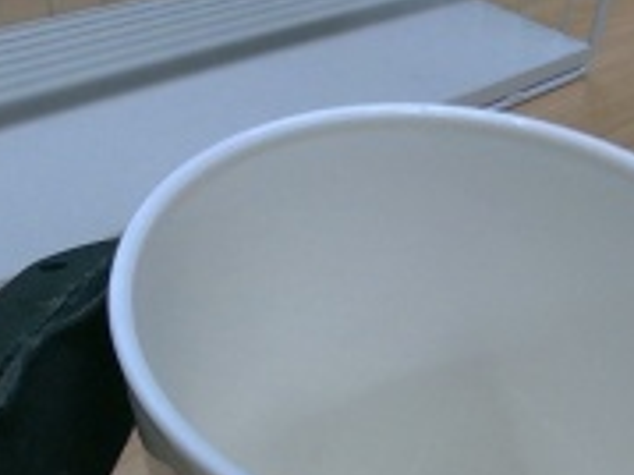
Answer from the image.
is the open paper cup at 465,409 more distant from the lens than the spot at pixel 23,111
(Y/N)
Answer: N
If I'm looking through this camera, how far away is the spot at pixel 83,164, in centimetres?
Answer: 27.5
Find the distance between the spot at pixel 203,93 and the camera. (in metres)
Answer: 0.320
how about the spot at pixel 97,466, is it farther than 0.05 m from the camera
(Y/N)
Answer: Y
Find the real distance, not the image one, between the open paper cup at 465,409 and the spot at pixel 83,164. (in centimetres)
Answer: 19.2
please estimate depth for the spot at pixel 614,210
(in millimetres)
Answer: 98
